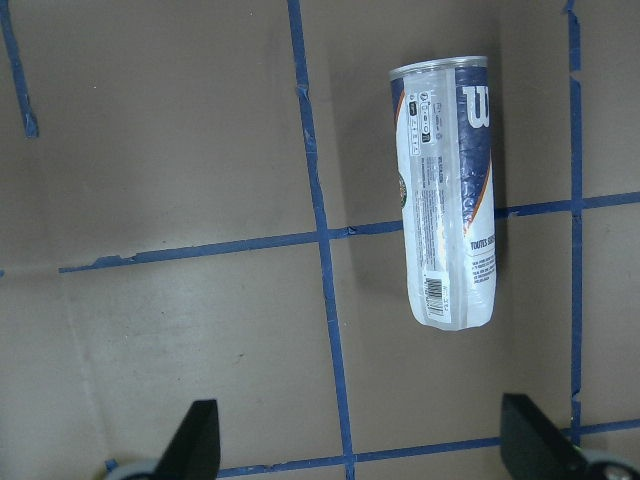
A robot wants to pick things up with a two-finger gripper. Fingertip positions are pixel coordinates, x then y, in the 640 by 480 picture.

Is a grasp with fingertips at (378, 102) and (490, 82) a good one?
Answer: No

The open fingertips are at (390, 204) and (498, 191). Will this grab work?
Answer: Yes

